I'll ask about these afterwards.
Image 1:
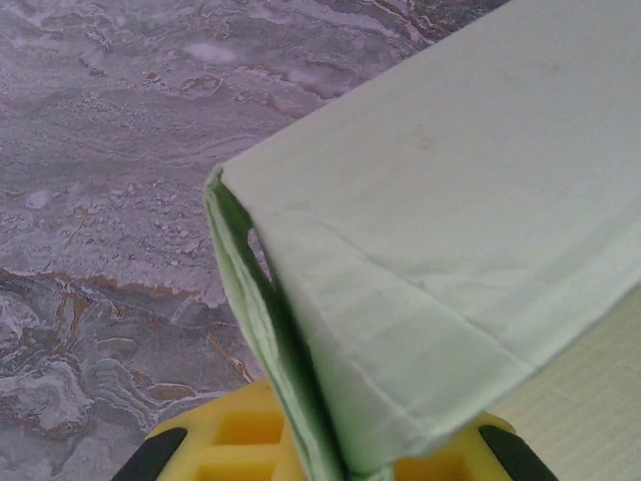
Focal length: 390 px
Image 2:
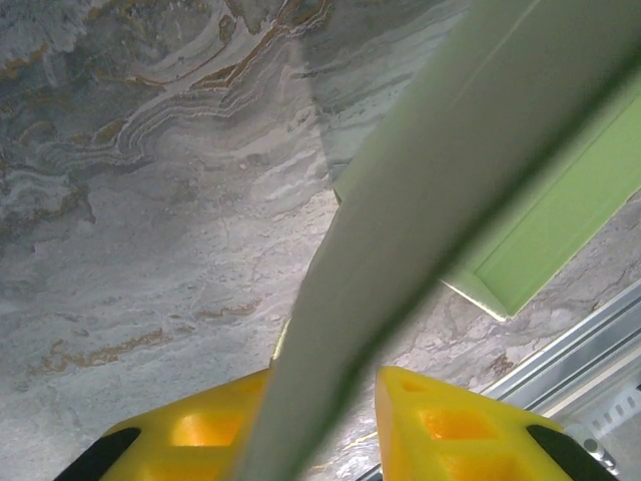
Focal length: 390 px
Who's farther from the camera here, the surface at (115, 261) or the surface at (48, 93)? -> The surface at (115, 261)
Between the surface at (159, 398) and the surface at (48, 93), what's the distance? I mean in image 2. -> 167 millimetres
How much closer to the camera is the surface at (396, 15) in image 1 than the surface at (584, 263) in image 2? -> 33 millimetres
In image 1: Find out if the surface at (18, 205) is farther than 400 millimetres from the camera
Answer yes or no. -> No
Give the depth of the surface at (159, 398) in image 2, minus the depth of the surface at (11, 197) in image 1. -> 45 millimetres
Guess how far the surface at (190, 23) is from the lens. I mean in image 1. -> 227 millimetres
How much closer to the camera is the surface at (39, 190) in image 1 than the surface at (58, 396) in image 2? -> 32 millimetres
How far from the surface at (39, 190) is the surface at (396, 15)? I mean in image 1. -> 201 millimetres
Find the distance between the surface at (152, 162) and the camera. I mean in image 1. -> 182 millimetres
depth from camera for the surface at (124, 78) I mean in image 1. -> 211 millimetres
